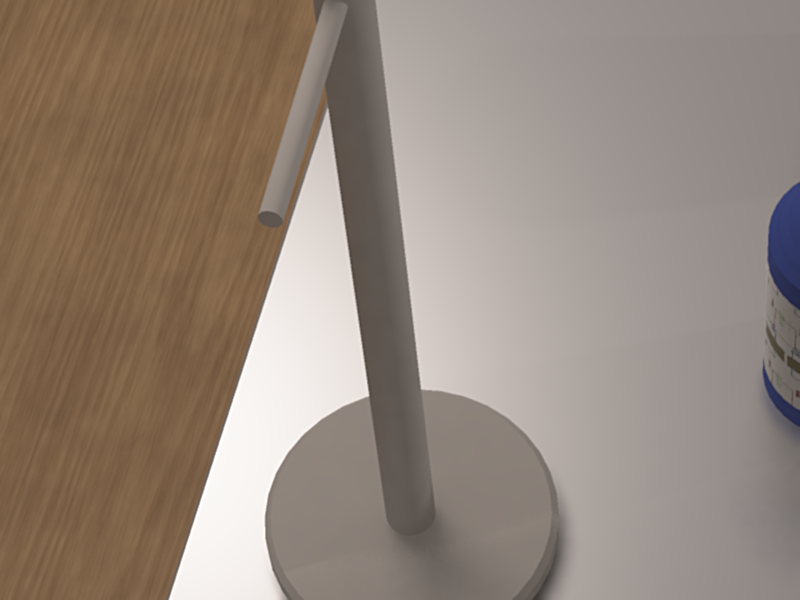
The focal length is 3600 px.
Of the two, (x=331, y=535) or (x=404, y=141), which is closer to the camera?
(x=331, y=535)

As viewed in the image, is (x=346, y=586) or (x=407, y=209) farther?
(x=407, y=209)

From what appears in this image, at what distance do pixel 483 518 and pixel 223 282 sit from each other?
94.5cm

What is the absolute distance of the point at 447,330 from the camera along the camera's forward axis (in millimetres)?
1635

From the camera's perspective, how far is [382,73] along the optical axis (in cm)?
128.5

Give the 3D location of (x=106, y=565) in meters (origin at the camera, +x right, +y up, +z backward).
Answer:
(-0.194, -0.176, -2.382)

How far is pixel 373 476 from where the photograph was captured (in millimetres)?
1582

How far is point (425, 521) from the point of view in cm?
156.0

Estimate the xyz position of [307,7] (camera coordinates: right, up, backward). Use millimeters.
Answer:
(-67, 212, -2613)

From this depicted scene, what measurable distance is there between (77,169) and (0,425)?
21.1cm

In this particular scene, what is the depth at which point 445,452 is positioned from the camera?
1.586 metres

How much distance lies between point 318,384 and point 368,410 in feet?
0.117

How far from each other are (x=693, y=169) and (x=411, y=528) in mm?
235

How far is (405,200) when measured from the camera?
1674mm

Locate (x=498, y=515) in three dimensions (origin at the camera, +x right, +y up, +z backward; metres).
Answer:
(0.043, -0.094, -1.568)

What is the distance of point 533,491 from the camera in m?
1.573

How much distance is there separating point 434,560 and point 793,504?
0.526 ft

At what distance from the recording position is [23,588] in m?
2.377

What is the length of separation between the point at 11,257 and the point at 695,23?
90.5cm

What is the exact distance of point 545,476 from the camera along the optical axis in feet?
5.172

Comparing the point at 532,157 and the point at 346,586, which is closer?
the point at 346,586
